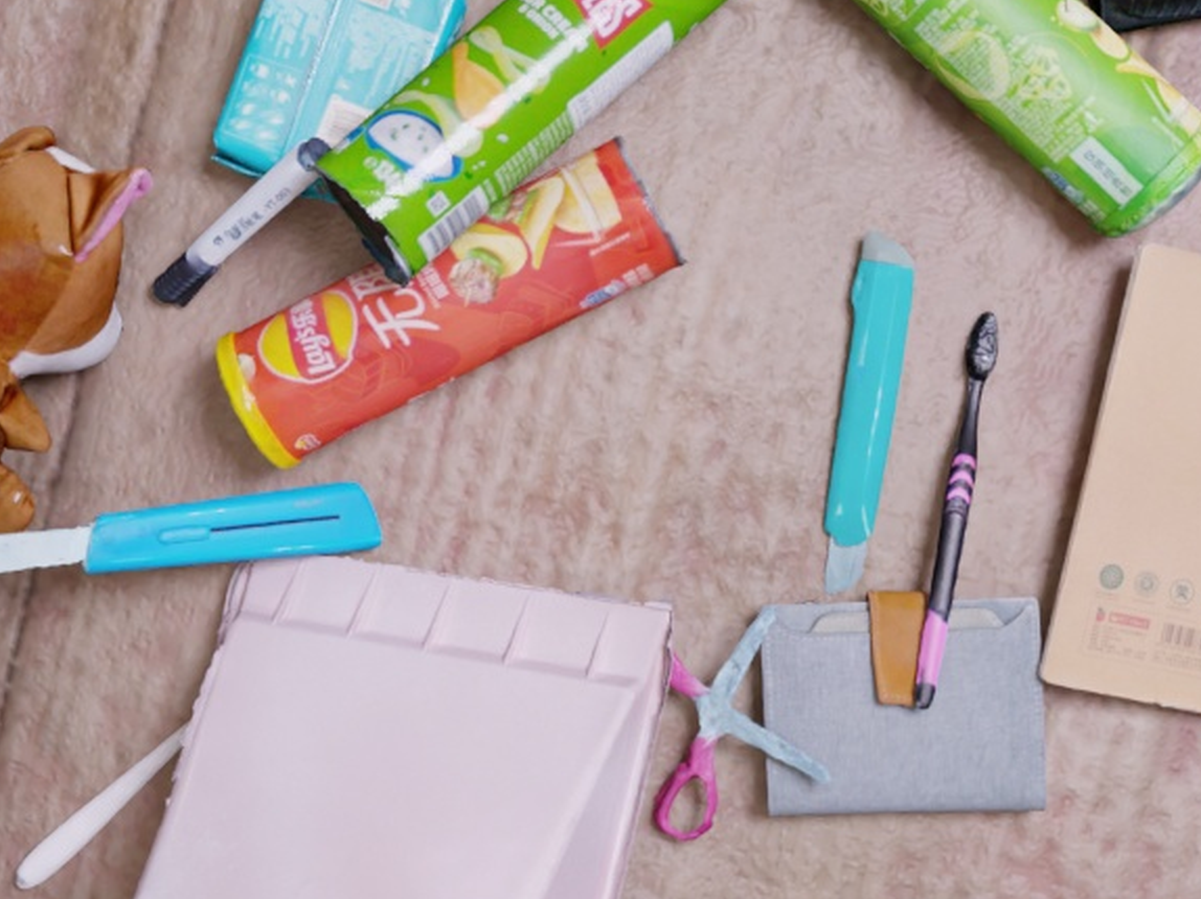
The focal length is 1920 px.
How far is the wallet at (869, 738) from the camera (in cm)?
90.1
